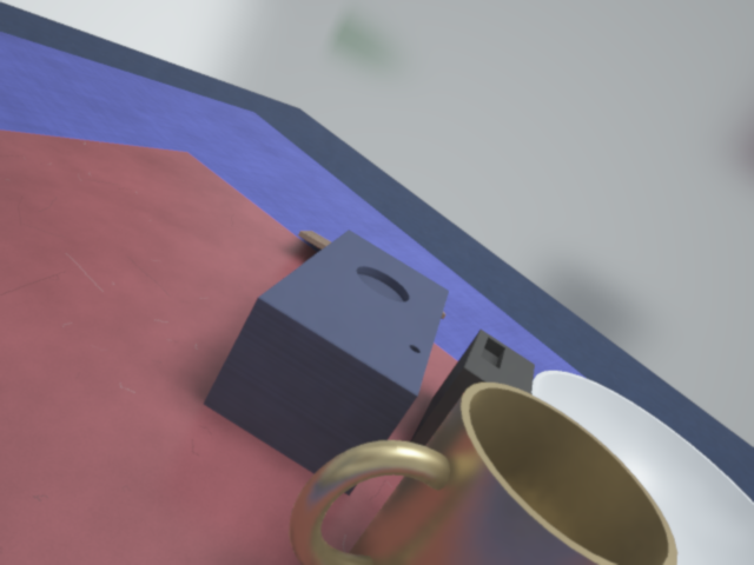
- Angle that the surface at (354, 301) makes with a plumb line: 90°
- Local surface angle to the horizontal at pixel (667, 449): 59°
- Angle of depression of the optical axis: 20°
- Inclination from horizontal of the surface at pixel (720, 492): 62°
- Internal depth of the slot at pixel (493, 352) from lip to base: 8 mm
